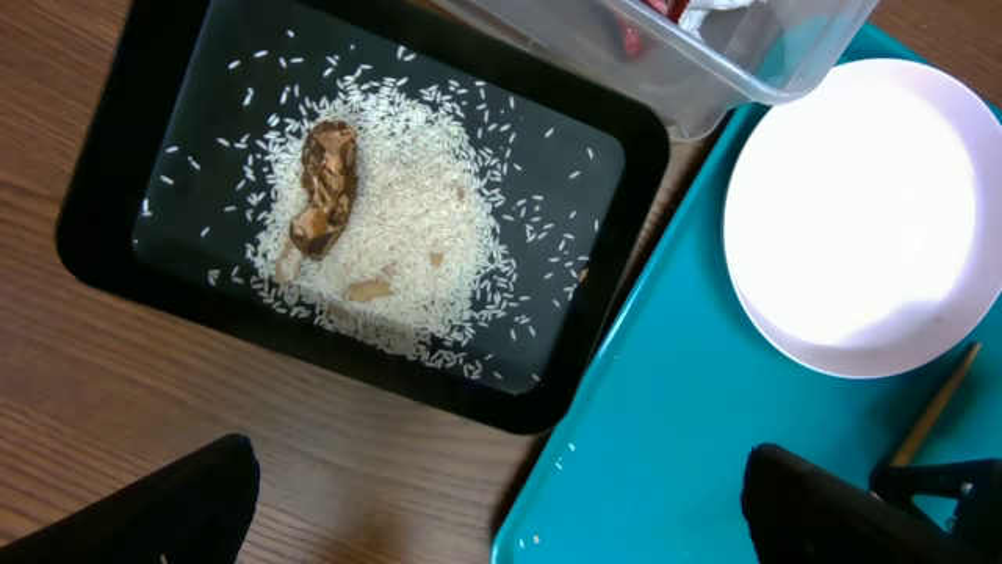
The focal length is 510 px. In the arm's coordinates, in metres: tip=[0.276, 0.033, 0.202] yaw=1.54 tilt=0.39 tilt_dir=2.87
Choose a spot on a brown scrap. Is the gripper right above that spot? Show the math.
Brown scrap: at (326, 187)
Spot straight below the gripper: (465, 312)
Gap right in the picture ≈ -0.073 m
Gap up in the picture ≈ 0.070 m
Picture right, in the arm's axes = (cos(yaw), sin(yaw)) = (cos(1.54), sin(1.54)) = (0.031, 1.000)
Picture up, in the arm's axes = (-sin(yaw), cos(yaw)) = (-1.000, 0.031)
Move = gap right * picture right + gap up * picture up = -0.073 * (0.031, 1.000) + 0.070 * (-1.000, 0.031) = (-0.072, -0.071) m
Goal = tip + move = (0.276, 0.033) + (-0.072, -0.071) = (0.204, -0.038) m
Length of the move = sqrt((-0.072)^2 + (-0.071)^2) = 0.101 m
Lined up (within 0.02 m)? 0.101 >= 0.02, so no
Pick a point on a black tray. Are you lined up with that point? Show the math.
Black tray: at (94, 221)
Spot straight below the gripper: (465, 312)
Gap right in the picture ≈ -0.193 m
Gap up in the picture ≈ 0.050 m
Picture right, in the arm's axes = (cos(yaw), sin(yaw)) = (cos(1.54), sin(1.54)) = (0.031, 1.000)
Picture up, in the arm's axes = (-sin(yaw), cos(yaw)) = (-1.000, 0.031)
Move = gap right * picture right + gap up * picture up = -0.193 * (0.031, 1.000) + 0.050 * (-1.000, 0.031) = (-0.056, -0.191) m
Goal = tip + move = (0.276, 0.033) + (-0.056, -0.191) = (0.220, -0.158) m
Length of the move = sqrt((-0.056)^2 + (-0.191)^2) = 0.199 m
Lined up (within 0.02 m)? 0.199 >= 0.02, so no
